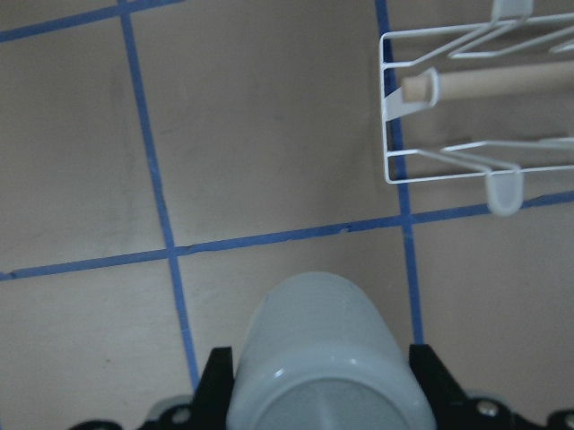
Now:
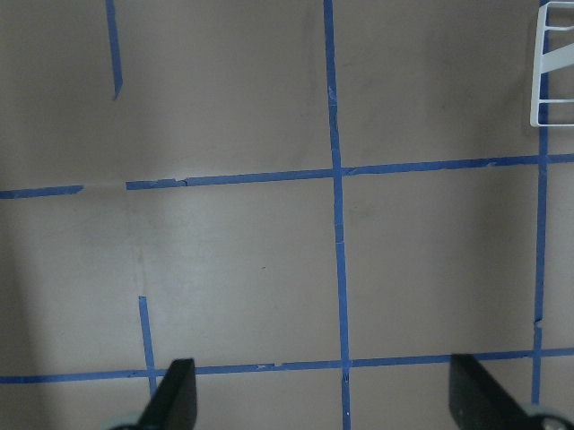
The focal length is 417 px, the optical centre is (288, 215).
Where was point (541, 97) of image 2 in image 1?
[391, 148]
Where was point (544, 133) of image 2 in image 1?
[404, 188]
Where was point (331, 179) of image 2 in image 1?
[166, 261]
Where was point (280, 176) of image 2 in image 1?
[110, 261]
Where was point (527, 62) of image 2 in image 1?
[372, 107]
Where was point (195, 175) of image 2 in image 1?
[22, 265]
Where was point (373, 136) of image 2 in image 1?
[206, 209]
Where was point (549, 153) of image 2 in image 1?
[412, 212]
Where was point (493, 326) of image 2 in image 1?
hidden
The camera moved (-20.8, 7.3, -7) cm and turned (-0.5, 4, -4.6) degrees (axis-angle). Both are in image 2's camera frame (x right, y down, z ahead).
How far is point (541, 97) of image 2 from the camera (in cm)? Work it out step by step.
Match in image 1: (391, 148)
Lens distortion: small
Corrected for the turn = (391, 148) rotated by (0.5, -4, 4.6) degrees = (366, 153)
Shift in x = 366 - 541 = -175 px
Pixels from centre = 366 - 288 = 78 px
Depth = (focal length * move right - pixels from centre * move ahead) / shift = (417 * (-20.8) - 78 * (-7)) / (-175) = (-8673.6 - (-546)) / (-175) = -8127.6 / (-175) = 46.4 cm
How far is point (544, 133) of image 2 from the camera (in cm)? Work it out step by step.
Match in image 1: (404, 188)
Lens distortion: small
Corrected for the turn = (404, 188) rotated by (0.5, -4, 4.6) degrees = (375, 193)
Shift in x = 375 - 544 = -169 px
Pixels from centre = 375 - 288 = 87 px
Depth = (focal length * move right - pixels from centre * move ahead) / shift = (417 * (-20.8) - 87 * (-7)) / (-169) = (-8673.6 - (-609)) / (-169) = -8064.6 / (-169) = 47.7 cm
